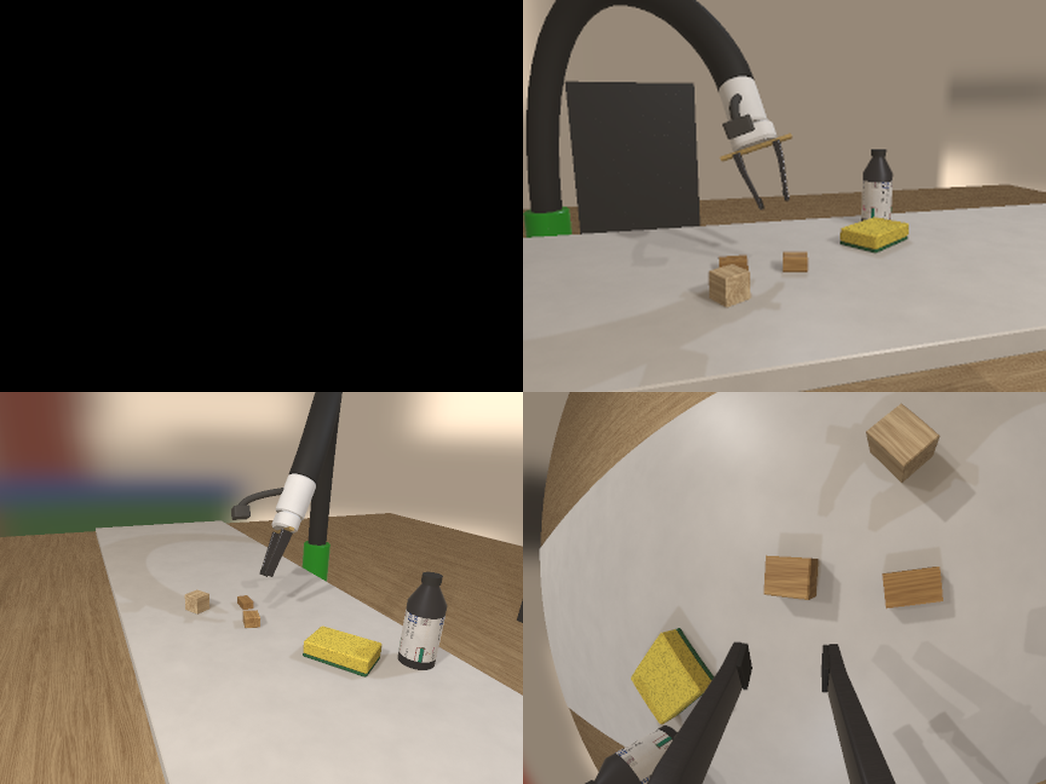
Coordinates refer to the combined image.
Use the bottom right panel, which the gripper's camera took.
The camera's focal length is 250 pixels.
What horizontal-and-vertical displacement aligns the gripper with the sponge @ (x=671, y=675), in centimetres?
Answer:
left by 12.9 centimetres; down by 11.0 centimetres
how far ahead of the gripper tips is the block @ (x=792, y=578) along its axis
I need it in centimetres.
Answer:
8.0 centimetres
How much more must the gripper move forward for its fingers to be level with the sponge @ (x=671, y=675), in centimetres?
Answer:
6.7 centimetres
